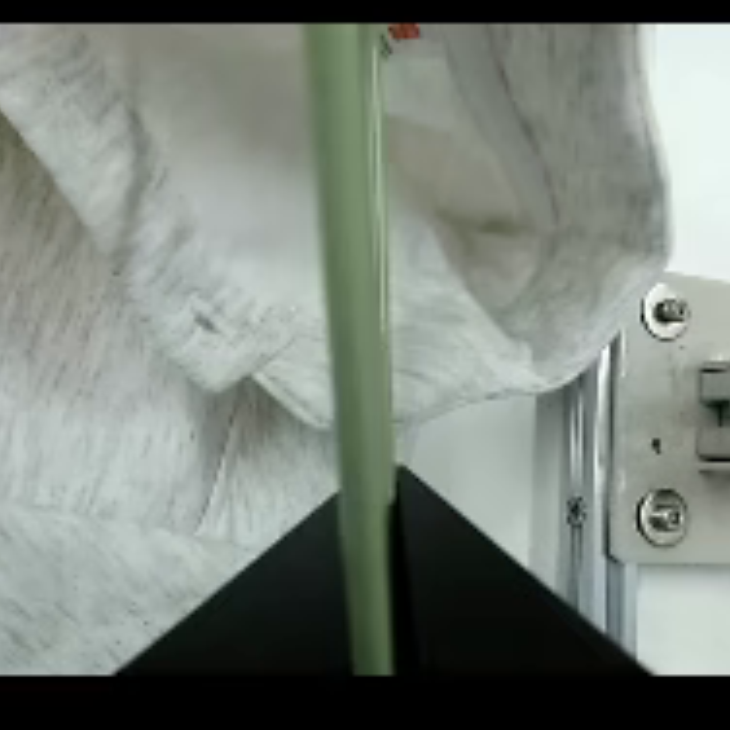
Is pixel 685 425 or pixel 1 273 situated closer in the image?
pixel 1 273

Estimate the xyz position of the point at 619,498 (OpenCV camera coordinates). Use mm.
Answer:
(79, 42, 291)

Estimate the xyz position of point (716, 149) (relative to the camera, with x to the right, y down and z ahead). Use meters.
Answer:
(0.125, -0.077, 0.333)

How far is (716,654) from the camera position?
0.319 metres

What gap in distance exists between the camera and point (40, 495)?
0.200 metres

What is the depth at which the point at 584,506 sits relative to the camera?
0.293 m

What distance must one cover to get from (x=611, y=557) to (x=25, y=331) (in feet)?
0.613

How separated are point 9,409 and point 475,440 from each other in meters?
0.140

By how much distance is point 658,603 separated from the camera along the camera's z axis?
309 millimetres

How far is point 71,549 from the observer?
0.201m

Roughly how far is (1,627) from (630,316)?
0.664 ft

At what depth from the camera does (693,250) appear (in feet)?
1.064

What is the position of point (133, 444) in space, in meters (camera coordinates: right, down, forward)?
(-0.053, 0.018, 0.215)

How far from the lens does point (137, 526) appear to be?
21.2cm

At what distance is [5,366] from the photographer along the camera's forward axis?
20.6 centimetres

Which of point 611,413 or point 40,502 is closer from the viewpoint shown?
point 40,502

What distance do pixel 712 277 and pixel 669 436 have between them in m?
0.065

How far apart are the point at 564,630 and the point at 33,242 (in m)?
0.174

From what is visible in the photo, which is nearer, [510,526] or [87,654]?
[87,654]

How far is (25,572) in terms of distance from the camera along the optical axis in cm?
19.6

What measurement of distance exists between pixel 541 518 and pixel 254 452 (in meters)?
0.107
